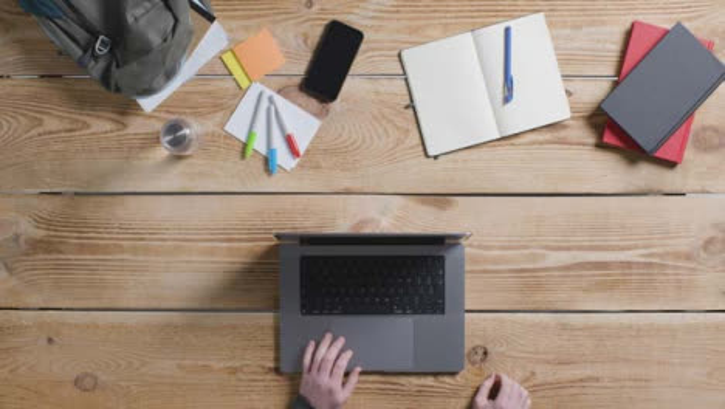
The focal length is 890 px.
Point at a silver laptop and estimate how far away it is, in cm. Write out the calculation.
Pixel: (375, 298)
Edge pixels: (281, 287), (463, 310)
Apparent size = sqrt((463 - 281)^2 + (310 - 287)^2) = 183 px
Physical size ≈ 35.3 cm
Distance = focal length * physical size / apparent size = 890 * 35.3 / 183 = 171.7 cm
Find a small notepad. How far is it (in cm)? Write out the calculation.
Pixel: (290, 115)
Edge pixels: (237, 107), (310, 141)
Apparent size = sqrt((310 - 237)^2 + (141 - 107)^2) = 81 px
Physical size ≈ 15.5 cm
Distance = focal length * physical size / apparent size = 890 * 15.5 / 81 = 170.3 cm
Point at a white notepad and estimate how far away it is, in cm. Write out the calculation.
Pixel: (479, 85)
Edge pixels: (414, 104), (558, 65)
Apparent size = sqrt((558 - 414)^2 + (104 - 65)^2) = 149 px
Physical size ≈ 28.5 cm
Distance = focal length * physical size / apparent size = 890 * 28.5 / 149 = 170.2 cm
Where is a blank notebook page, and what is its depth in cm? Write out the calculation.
Pixel: (450, 95)
Edge pixels: (436, 42), (463, 146)
Apparent size = sqrt((463 - 436)^2 + (146 - 42)^2) = 107 px
Physical size ≈ 20.5 cm
Distance = focal length * physical size / apparent size = 890 * 20.5 / 107 = 170.5 cm
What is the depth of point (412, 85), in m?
1.702
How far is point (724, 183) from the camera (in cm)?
170.7
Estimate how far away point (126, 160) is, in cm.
172.8
